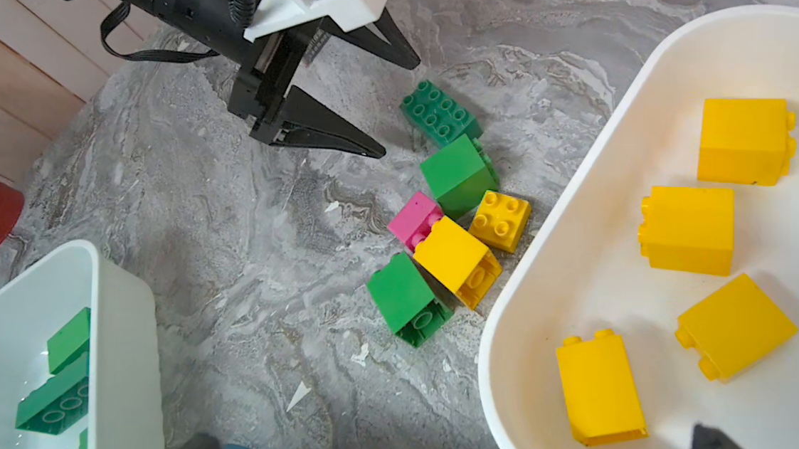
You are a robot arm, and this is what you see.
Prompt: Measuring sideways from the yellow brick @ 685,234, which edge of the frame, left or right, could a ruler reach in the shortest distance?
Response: Right

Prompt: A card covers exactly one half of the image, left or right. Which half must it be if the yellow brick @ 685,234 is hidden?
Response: Right

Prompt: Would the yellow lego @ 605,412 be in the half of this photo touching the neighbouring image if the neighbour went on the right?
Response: Yes

